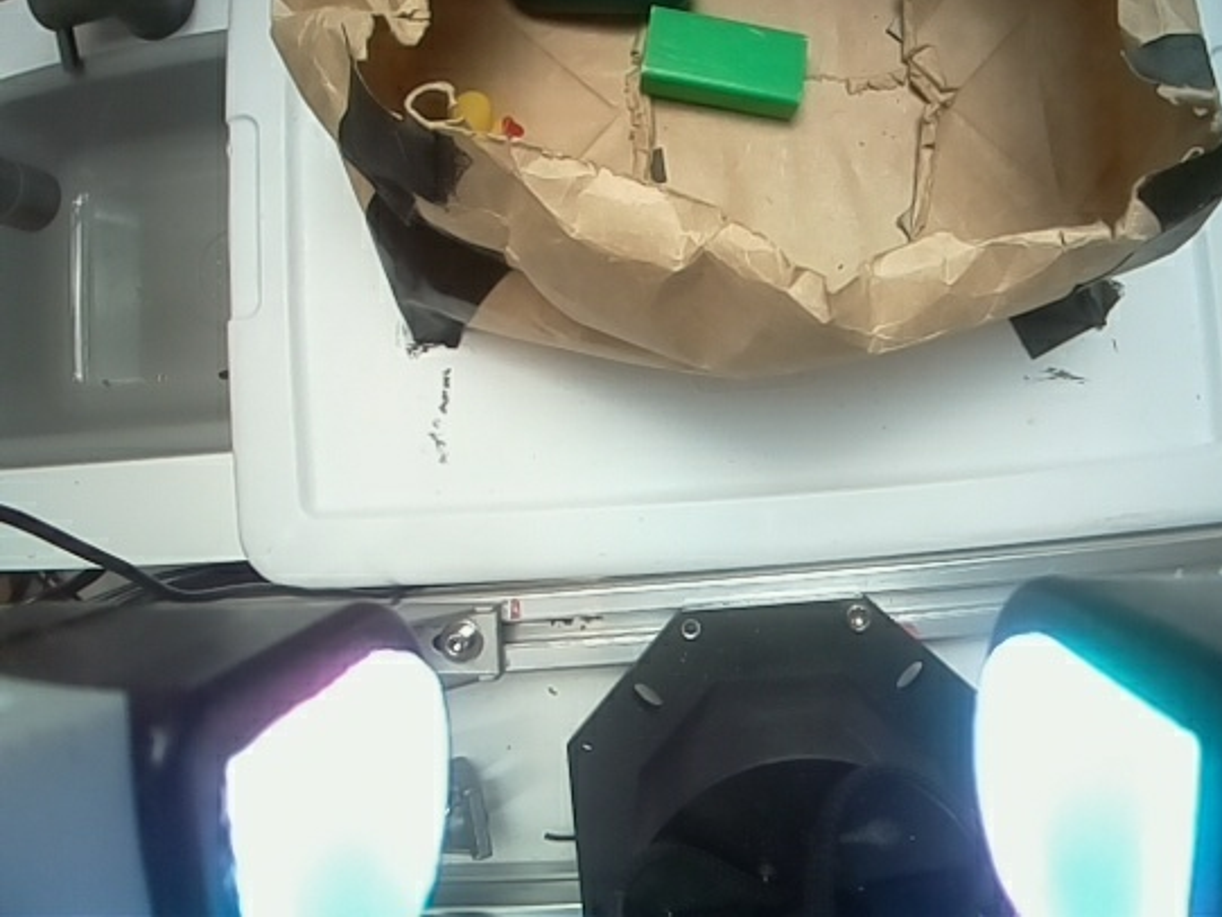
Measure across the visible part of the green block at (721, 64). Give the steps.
True size ≈ 7.1 cm
Opposite edges: (642, 49), (805, 81)
Size in pixels = √((805 - 642)² + (81 - 49)²) = 166 px
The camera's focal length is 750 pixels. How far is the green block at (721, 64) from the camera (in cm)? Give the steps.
Depth = focal length · true size / size in pixels = 750 · 7.1 / 166 = 32.1 cm
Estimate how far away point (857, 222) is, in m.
0.316
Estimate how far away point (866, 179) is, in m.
0.318
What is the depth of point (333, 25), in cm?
20.8
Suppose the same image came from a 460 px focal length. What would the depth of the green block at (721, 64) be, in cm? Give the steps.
Depth = focal length · true size / size in pixels = 460 · 7.1 / 166 = 19.7 cm
